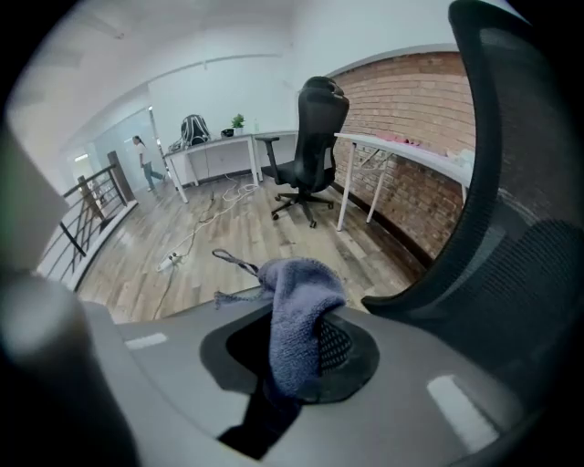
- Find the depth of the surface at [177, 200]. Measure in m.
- The camera is 1.825 m from the surface at [177, 200].
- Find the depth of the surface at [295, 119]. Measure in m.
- The camera is 1.956 m from the surface at [295, 119].
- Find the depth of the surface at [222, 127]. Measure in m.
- The camera is 1.722 m from the surface at [222, 127].
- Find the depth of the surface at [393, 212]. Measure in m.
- The camera is 1.029 m from the surface at [393, 212].
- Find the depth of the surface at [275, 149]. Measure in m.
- The camera is 2.286 m from the surface at [275, 149].
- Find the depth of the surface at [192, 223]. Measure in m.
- The camera is 1.323 m from the surface at [192, 223].
